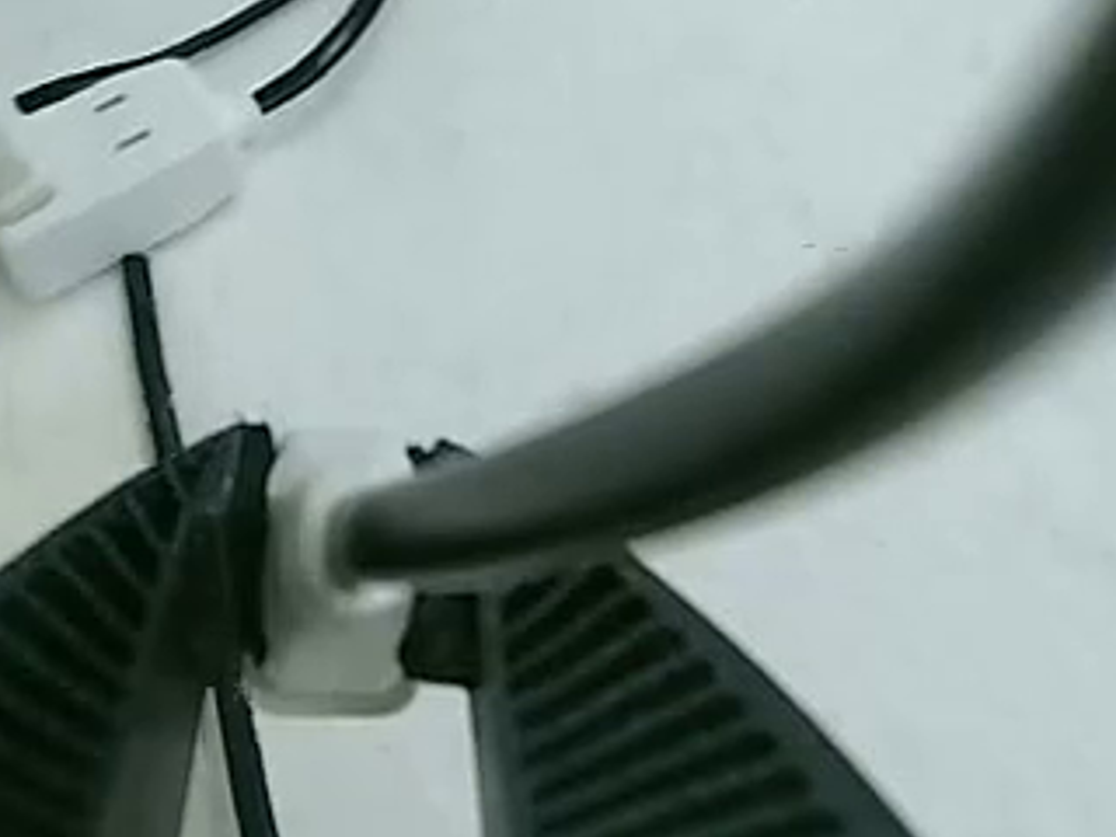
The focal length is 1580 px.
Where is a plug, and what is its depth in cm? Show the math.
Location: (137, 155)
Endpoints: (80, 91), (155, 241)
Size in the image = √((155 - 80)² + (241 - 91)²) = 168 px
True size ≈ 3.1 cm
Distance = focal length × true size / size in the image = 1580 × 3.1 / 168 = 29.2 cm
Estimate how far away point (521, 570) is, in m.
0.108
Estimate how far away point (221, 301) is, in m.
0.284
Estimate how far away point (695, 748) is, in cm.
9.1
